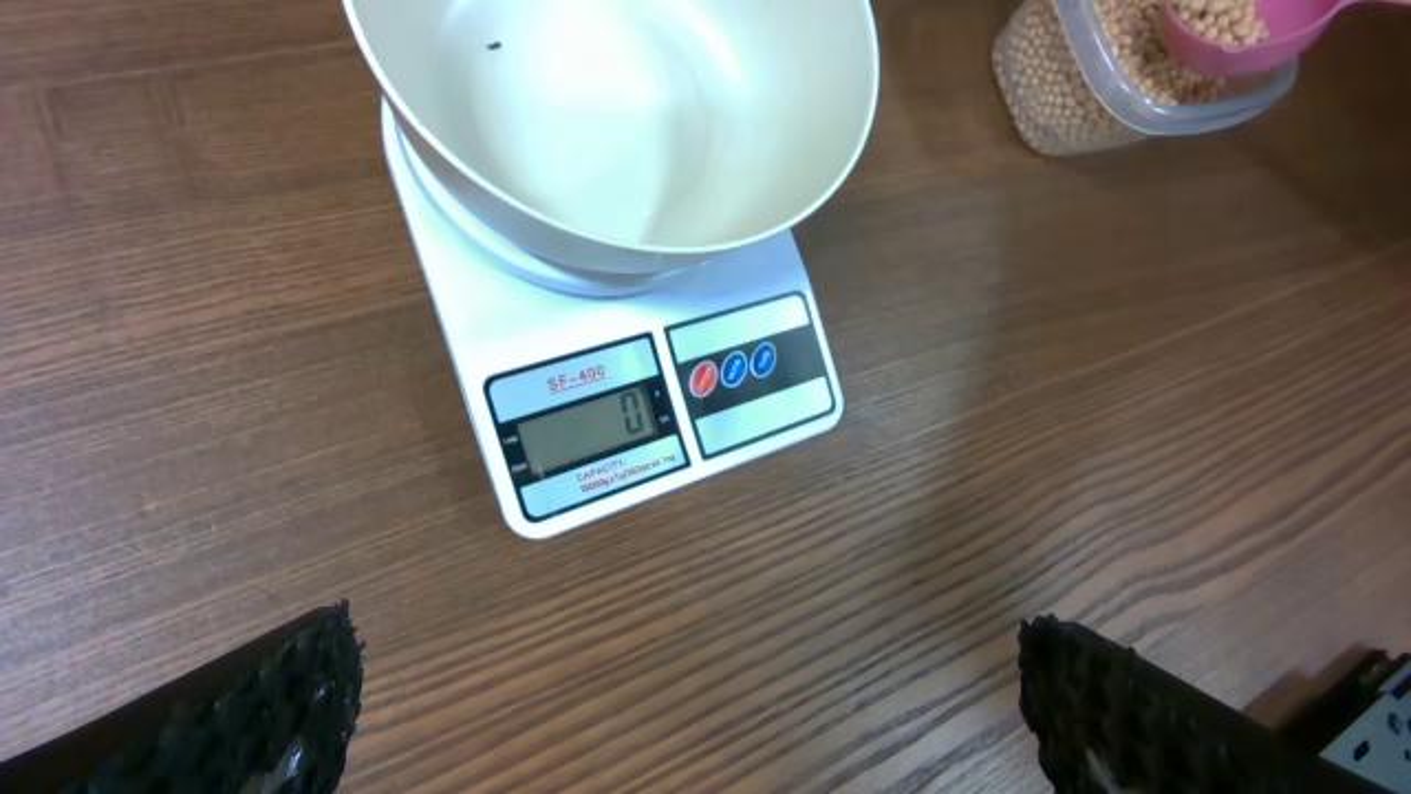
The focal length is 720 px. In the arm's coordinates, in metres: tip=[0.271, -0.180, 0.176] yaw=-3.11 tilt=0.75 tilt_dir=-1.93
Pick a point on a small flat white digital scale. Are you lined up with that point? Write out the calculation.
Small flat white digital scale: at (578, 512)
Where the gripper would land, going straight down: (536, 592)
Error right in the image ≈ 0.012 m
Error up in the image ≈ 0.029 m
Image right, in the arm's axes = (cos(yaw), sin(yaw)) = (cos(-3.11), sin(-3.11)) = (-1.000, -0.032)
Image up, in the arm's axes = (-sin(yaw), cos(yaw)) = (0.032, -1.000)
Move = error right · image right + error up · image up = 0.012 · (-1.000, -0.032) + 0.029 · (0.032, -1.000) = (-0.011, -0.029) m
Target = tip + move = (0.271, -0.180) + (-0.011, -0.029) = (0.260, -0.209) m
Distance to move = √((-0.011)² + (-0.029)²) = 0.031 m
Lined up (within 0.02 m)? 0.031 ≥ 0.02, so no
